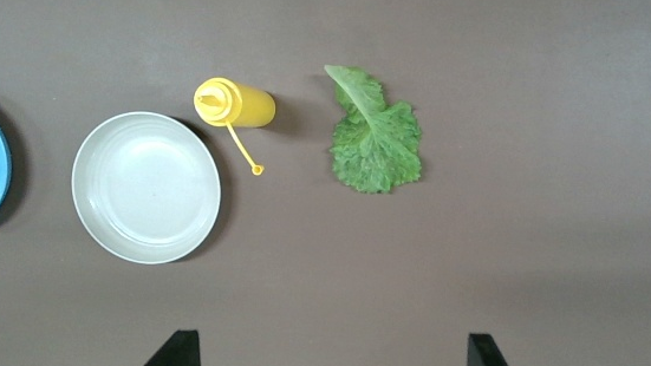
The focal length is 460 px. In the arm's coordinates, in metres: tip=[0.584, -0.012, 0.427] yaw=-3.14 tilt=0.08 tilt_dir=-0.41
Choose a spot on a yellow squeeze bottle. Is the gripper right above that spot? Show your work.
Yellow squeeze bottle: at (234, 104)
Going straight down, the gripper lands at: (382, 196)
Offset right in the picture ≈ -0.138 m
Offset up in the picture ≈ 0.108 m
Picture right, in the arm's axes = (cos(yaw), sin(yaw)) = (cos(-3.14), sin(-3.14)) = (-1.000, -0.002)
Picture up, in the arm's axes = (-sin(yaw), cos(yaw)) = (0.002, -1.000)
Move = offset right × picture right + offset up × picture up = -0.138 × (-1.000, -0.002) + 0.108 × (0.002, -1.000) = (0.138, -0.108) m
Target = tip + move = (0.584, -0.012) + (0.138, -0.108) = (0.722, -0.120) m
Length of the move = √(0.138² + (-0.108)²) = 0.175 m
Lined up (within 0.02 m)? 0.175 ≥ 0.02, so no
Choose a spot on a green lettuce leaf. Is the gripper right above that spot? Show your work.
Green lettuce leaf: at (373, 135)
Going straight down, the gripper lands at: (382, 196)
Offset right in the picture ≈ -0.009 m
Offset up in the picture ≈ 0.079 m
Picture right, in the arm's axes = (cos(yaw), sin(yaw)) = (cos(-3.14), sin(-3.14)) = (-1.000, -0.002)
Picture up, in the arm's axes = (-sin(yaw), cos(yaw)) = (0.002, -1.000)
Move = offset right × picture right + offset up × picture up = -0.009 × (-1.000, -0.002) + 0.079 × (0.002, -1.000) = (0.009, -0.079) m
Target = tip + move = (0.584, -0.012) + (0.009, -0.079) = (0.593, -0.091) m
Length of the move = √(0.009² + (-0.079)²) = 0.080 m
Lined up (within 0.02 m)? 0.080 ≥ 0.02, so no
